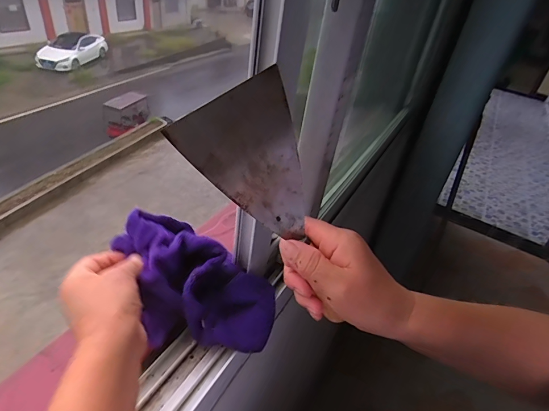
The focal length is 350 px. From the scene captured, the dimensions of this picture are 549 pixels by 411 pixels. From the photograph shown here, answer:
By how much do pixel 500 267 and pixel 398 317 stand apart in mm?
2097

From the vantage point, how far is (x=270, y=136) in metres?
0.254

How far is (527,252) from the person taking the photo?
2.142m

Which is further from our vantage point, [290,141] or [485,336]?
[485,336]

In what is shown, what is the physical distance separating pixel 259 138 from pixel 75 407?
21.1 centimetres

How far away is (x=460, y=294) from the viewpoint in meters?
1.901

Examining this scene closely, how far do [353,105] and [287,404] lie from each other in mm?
908

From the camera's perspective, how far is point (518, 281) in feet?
6.358

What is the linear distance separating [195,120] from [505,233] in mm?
2575

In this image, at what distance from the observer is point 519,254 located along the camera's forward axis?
83.61 inches

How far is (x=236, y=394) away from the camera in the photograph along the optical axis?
41.54 inches

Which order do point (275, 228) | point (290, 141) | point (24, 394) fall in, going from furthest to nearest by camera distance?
point (24, 394), point (275, 228), point (290, 141)

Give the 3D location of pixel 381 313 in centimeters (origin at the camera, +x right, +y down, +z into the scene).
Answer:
(8.1, 8.2, 26.7)

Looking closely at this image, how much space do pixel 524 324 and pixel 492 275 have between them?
1895mm

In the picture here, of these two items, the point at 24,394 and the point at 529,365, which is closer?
the point at 529,365

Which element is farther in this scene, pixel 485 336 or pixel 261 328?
pixel 261 328

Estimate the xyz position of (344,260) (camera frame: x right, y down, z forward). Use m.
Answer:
(0.053, 0.042, 0.268)

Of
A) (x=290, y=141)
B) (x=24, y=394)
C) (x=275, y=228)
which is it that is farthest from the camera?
(x=24, y=394)

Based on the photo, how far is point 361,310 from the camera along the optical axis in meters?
0.263

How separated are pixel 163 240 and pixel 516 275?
86.66 inches

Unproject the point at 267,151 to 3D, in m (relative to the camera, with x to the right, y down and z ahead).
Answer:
(-0.005, -0.040, 0.258)

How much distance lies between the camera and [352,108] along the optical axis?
98.8cm

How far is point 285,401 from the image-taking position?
1.072m
